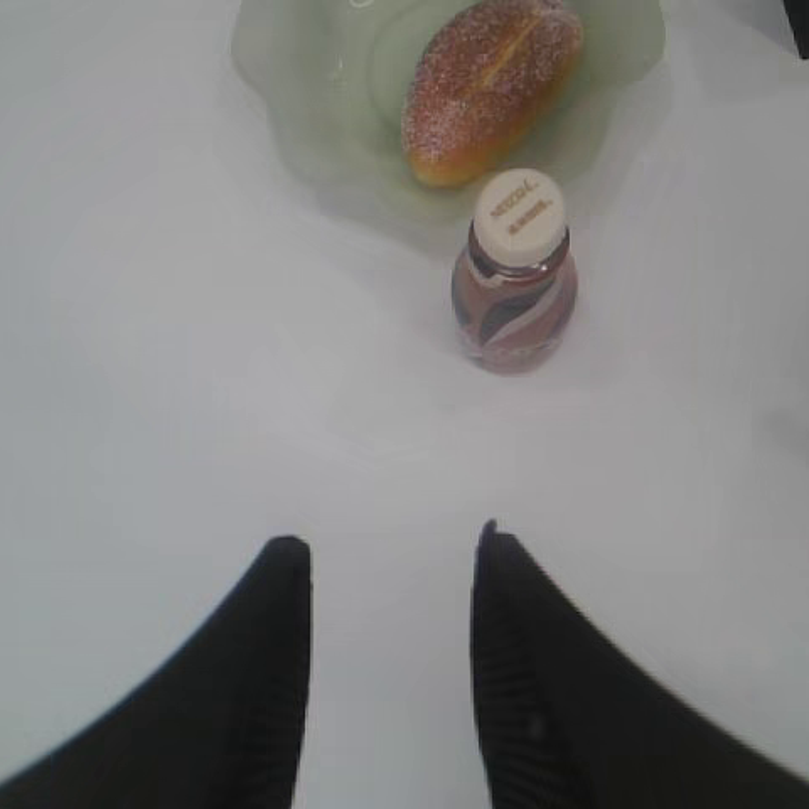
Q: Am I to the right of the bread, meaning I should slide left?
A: No.
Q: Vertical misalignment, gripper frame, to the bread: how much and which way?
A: Up 67 mm.
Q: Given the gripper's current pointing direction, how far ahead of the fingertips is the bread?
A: 331 mm.
